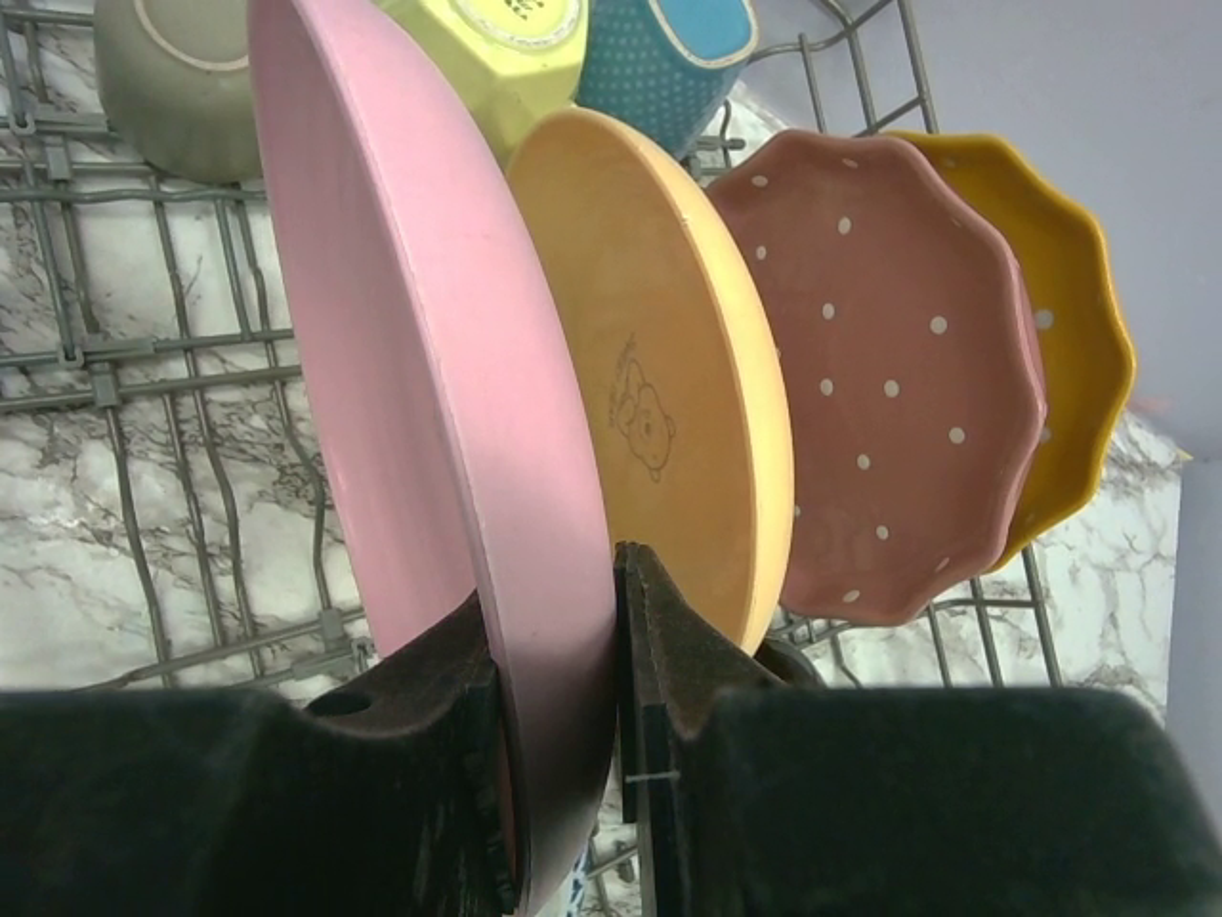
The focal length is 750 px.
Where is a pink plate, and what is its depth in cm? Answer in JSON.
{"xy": [892, 297], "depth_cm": 27.4}
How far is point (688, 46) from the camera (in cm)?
27.7
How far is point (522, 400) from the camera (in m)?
0.091
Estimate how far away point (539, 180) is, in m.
0.258
